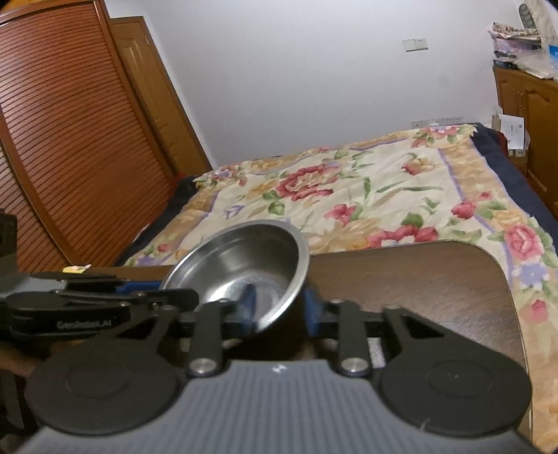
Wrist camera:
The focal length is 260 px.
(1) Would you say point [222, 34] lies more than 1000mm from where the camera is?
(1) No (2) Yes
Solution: (2)
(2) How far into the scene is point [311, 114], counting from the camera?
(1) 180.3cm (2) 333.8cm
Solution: (1)
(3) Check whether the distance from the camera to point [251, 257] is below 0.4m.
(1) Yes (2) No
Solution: (1)
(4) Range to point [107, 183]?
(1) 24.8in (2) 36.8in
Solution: (2)
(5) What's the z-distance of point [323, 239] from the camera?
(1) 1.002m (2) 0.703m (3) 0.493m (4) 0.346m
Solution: (2)
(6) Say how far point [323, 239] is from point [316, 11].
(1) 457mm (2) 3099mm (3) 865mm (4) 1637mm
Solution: (4)
